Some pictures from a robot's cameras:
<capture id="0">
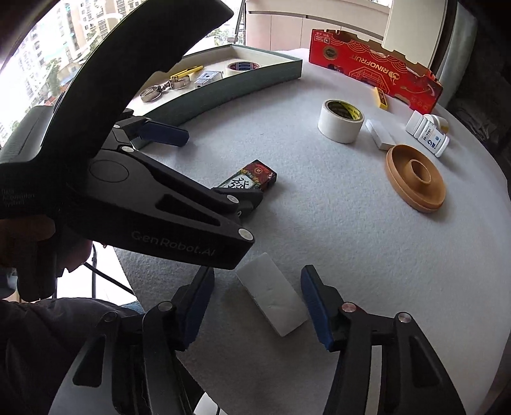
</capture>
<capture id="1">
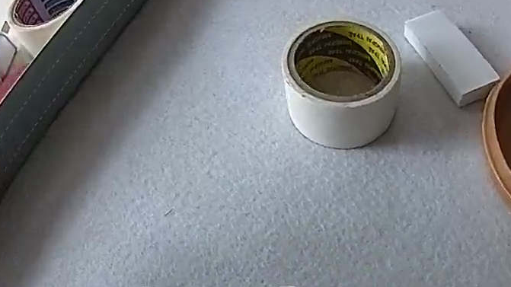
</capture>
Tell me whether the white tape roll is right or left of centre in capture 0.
right

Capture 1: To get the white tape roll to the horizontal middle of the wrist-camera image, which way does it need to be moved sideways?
left

